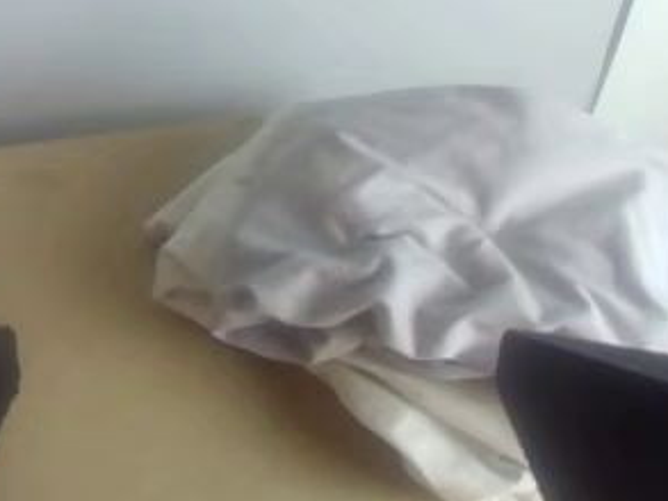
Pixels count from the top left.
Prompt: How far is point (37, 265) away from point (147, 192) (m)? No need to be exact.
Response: 0.10

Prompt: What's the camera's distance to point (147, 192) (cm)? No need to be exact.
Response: 55

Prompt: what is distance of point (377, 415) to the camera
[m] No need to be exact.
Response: 0.41

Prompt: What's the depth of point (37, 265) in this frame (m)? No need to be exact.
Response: 0.50

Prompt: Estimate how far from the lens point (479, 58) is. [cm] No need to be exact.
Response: 79

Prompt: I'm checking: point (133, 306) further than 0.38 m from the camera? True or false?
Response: True

